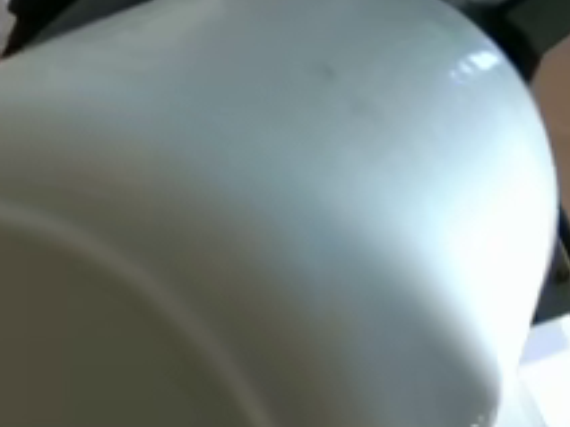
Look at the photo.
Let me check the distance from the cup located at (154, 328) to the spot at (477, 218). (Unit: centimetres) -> They're about 4.5 cm apart.
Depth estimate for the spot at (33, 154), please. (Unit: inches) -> The spot at (33, 154) sits about 2.2 in away.
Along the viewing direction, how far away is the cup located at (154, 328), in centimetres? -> Estimated at 5.6 cm.
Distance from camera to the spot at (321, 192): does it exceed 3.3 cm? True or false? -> True.
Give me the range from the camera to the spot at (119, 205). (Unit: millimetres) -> I'd estimate 56 mm.
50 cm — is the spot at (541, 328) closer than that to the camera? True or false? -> True.
